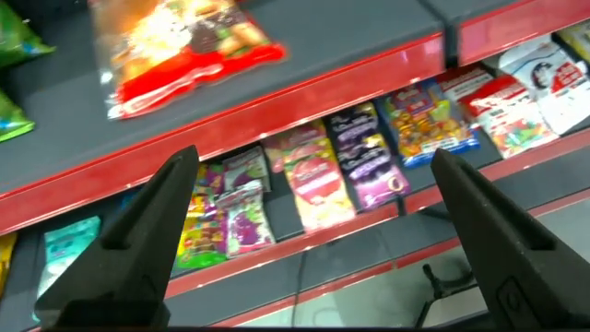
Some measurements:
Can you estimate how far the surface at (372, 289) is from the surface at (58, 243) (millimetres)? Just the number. 895
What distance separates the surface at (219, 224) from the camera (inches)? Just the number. 26
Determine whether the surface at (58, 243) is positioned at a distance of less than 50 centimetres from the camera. No.
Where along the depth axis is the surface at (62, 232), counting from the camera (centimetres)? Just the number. 74
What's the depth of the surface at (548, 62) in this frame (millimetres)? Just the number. 661
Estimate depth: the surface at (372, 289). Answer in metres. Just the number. 1.00
